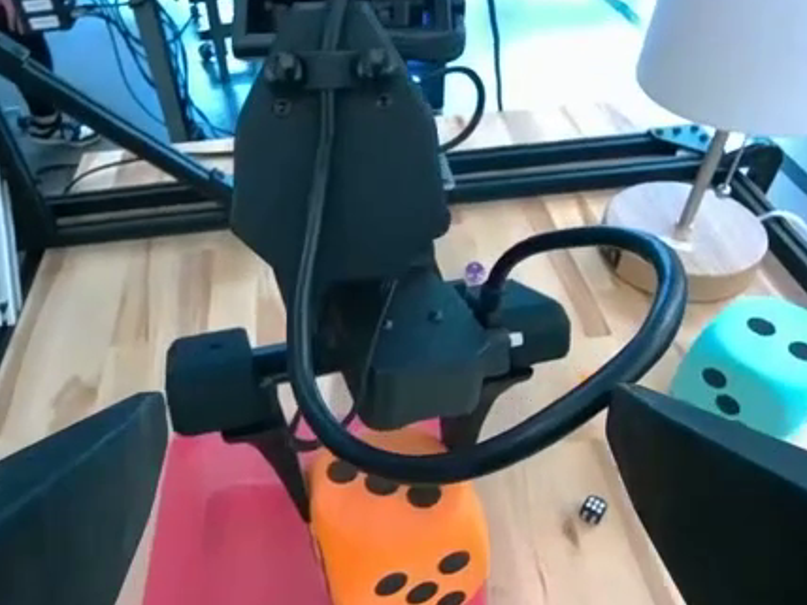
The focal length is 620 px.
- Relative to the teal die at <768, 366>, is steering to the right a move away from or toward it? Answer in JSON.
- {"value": "toward"}
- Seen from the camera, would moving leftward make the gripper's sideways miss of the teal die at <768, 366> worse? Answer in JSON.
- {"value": "yes"}
